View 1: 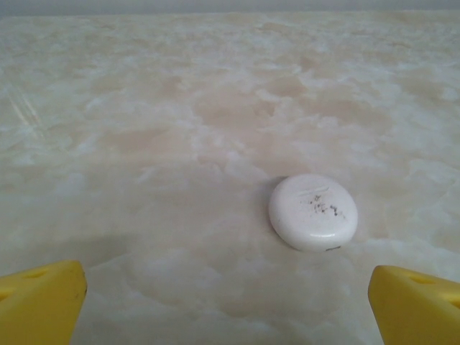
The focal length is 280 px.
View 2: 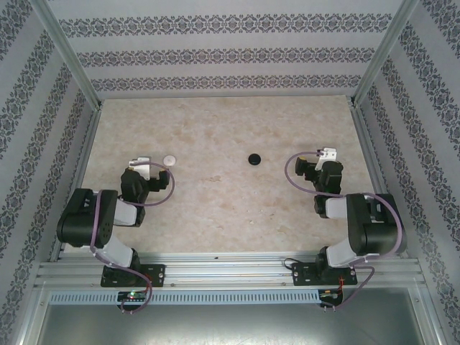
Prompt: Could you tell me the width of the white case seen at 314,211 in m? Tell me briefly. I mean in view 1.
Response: Around 0.048 metres across.

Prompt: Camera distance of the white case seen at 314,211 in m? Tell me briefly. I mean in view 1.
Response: Maybe 0.153 metres.

